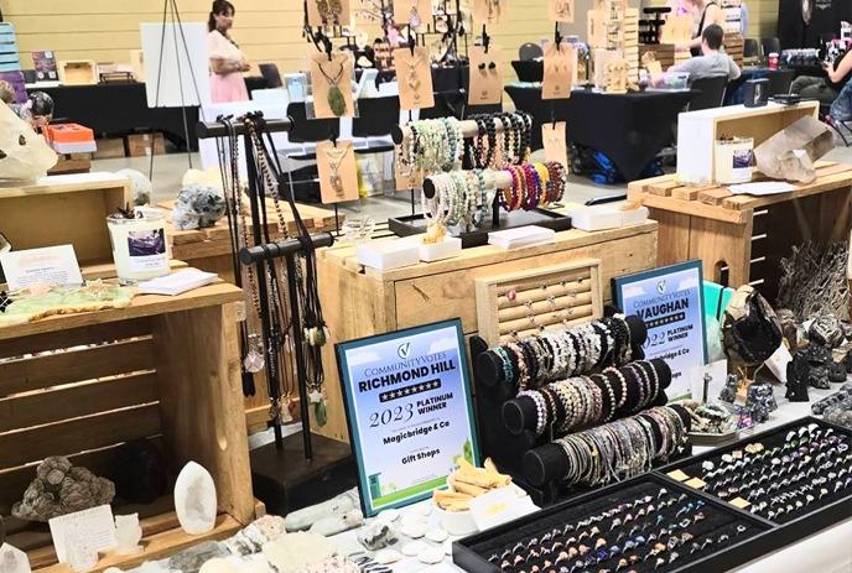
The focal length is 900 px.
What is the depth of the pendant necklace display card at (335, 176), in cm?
233.0
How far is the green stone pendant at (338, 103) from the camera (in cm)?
230.9
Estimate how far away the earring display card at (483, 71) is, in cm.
258.2
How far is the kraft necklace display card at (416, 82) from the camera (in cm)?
244.7
